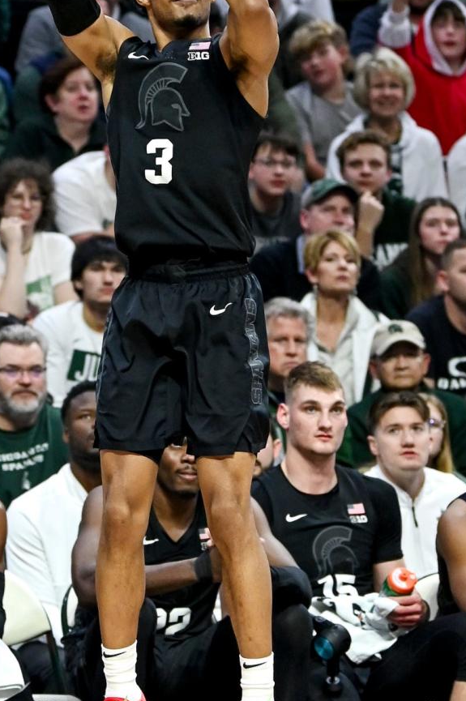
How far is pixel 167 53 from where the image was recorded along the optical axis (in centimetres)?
1061

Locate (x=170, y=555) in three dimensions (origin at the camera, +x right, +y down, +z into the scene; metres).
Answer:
(-0.22, 0.72, 13.85)

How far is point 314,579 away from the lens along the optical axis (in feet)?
47.3

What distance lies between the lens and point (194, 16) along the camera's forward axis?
35.2 ft

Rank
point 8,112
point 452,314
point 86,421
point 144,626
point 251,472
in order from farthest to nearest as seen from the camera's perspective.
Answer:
point 8,112 → point 452,314 → point 86,421 → point 144,626 → point 251,472

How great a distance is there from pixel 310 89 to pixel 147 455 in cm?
1253

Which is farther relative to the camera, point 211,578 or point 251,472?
point 211,578

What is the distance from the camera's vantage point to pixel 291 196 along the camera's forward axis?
20.6m

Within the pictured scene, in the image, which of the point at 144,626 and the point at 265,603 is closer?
the point at 265,603

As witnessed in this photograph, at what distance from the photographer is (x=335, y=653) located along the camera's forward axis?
13274 mm

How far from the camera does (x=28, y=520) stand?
595 inches

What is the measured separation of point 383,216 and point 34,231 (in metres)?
2.09

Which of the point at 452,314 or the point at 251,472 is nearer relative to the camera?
the point at 251,472

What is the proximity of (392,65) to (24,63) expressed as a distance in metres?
2.51

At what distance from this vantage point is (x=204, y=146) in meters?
10.4

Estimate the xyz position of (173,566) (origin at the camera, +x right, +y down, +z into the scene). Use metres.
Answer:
(-0.20, 0.74, 13.37)

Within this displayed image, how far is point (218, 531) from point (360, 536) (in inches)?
160

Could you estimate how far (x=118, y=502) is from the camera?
1055 centimetres

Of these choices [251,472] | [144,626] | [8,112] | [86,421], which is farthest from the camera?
[8,112]

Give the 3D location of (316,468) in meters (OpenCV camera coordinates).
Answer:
(0.31, 0.44, 14.65)

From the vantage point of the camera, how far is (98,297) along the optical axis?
58.3ft

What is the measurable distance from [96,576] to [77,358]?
6295 mm

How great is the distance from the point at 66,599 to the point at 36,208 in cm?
521
